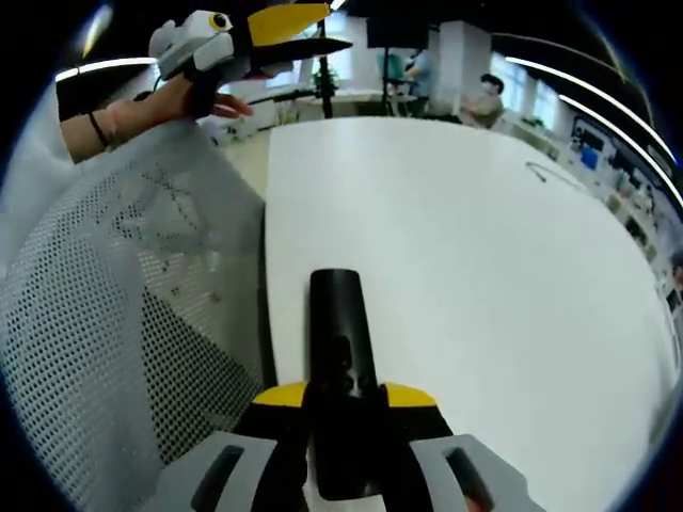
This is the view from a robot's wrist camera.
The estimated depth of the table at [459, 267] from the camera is 7.3 inches.
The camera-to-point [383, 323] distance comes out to 6.0 inches.
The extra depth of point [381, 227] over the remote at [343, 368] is 4.4 inches.
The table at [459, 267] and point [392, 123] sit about 23.1 inches from each other.
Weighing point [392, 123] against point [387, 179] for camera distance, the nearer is point [387, 179].
